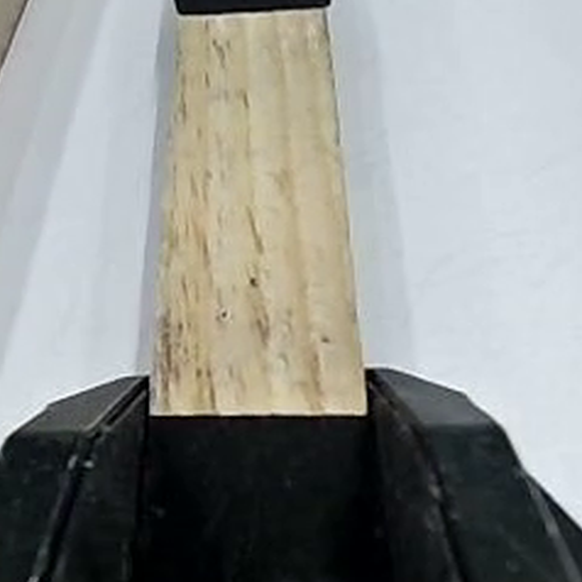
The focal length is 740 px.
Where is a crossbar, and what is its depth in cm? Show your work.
Pixel: (248, 189)
Edge pixels: (169, 163), (341, 163)
Size in pixels = 341 − 169 = 172 px
Real size ≈ 2.7 cm
Distance = focal length × real size ÷ size in pixels = 740 × 2.7 ÷ 172 = 11.6 cm
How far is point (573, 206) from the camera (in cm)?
12.7
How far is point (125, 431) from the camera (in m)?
0.084
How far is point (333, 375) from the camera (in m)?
0.098
